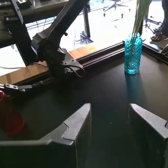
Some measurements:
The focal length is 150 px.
Operator: to reach the red vase at 3,114 do the jaws go right?
Robot: no
Operator: In the end effector frame, what up/down move lines me up with the red vase at 3,114?
Robot: down by 129 mm
Operator: Distance from the jaw tips to the red vase at 3,114 along the approach axis?
Robot: ~197 mm
